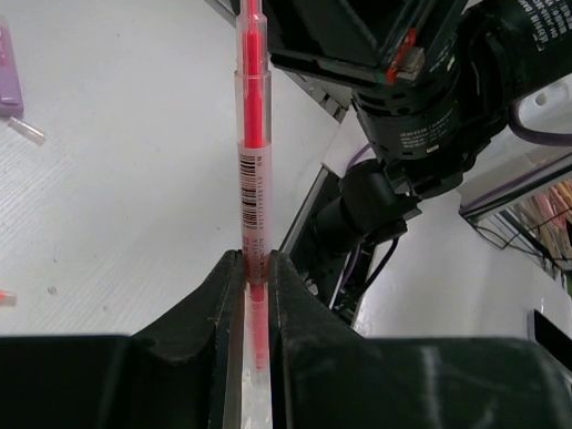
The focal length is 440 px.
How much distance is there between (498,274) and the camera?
2.548 feet

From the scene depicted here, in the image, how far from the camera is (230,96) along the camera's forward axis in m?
0.58

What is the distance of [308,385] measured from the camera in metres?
0.03

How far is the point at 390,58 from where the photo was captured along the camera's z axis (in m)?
0.14

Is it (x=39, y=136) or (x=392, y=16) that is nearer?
(x=392, y=16)

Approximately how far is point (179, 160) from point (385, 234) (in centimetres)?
24.2

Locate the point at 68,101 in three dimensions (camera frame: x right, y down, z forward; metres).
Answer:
(-0.224, -0.116, 0.438)

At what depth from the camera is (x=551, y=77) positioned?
0.22 metres

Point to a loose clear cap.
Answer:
(27,130)

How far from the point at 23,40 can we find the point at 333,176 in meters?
0.41

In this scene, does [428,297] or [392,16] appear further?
[428,297]

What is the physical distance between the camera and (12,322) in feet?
1.08

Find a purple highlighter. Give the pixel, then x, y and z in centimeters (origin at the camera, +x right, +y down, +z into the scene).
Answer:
(0,52), at (-27.5, -15.6, 40.7)

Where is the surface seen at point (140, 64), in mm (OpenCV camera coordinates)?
(-175, -180, 514)

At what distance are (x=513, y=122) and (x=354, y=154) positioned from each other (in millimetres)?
405

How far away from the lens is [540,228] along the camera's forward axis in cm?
94.8

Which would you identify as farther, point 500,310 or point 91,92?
point 500,310

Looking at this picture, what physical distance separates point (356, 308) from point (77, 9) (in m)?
0.49

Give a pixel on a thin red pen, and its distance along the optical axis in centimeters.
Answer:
(253, 128), 12.0 centimeters

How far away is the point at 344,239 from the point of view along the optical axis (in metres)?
0.52
